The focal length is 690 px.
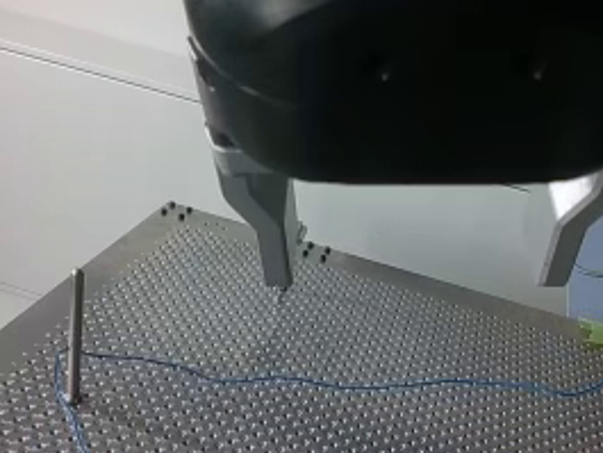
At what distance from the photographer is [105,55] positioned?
5.662 feet

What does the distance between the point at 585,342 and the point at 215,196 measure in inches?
37.97

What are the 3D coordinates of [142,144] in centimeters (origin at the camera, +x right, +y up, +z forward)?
(-37.5, 19.4, 168.5)

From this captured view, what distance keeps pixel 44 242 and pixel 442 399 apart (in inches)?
53.88

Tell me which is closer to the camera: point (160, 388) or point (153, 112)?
point (160, 388)

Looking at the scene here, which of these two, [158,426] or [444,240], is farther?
[444,240]

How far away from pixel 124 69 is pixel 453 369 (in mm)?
1124

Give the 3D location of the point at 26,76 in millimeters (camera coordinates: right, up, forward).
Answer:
(-644, 353, 1703)

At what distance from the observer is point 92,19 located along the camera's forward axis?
73.72 inches

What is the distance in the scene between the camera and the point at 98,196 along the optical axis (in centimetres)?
178.4

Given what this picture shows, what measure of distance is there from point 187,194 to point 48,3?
0.662 meters

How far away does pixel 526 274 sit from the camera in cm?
153.0

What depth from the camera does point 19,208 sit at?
187.3cm

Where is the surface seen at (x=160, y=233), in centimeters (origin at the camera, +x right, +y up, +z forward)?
(-21.5, -1.1, 108.2)

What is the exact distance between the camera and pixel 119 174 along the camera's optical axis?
1739 mm

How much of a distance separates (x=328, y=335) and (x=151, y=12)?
1.211 metres

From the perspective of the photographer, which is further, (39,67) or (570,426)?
(39,67)

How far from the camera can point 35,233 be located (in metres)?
1.891

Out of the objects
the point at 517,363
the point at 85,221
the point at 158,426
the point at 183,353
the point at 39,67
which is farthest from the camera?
the point at 85,221

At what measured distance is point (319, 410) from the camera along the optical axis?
0.779 meters

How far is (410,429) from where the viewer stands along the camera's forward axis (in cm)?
77.4

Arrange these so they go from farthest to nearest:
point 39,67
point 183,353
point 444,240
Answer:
point 39,67 → point 444,240 → point 183,353

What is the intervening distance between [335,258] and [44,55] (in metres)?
0.974
